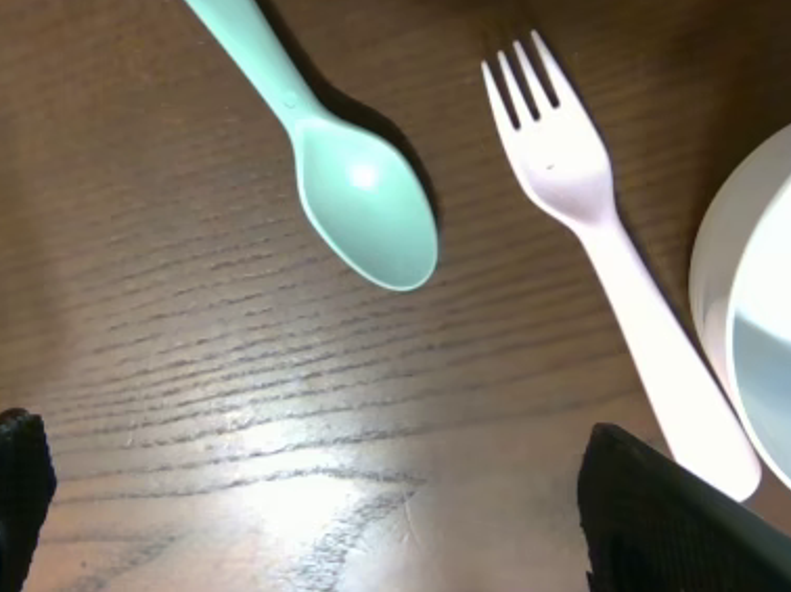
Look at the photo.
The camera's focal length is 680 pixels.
- Is the mint spoon at pixel (360, 189) currently left of the gripper?
a. No
b. Yes
- a
- Do your fingertips sit left of the white fork at pixel (551, 141)?
a. No
b. Yes
- b
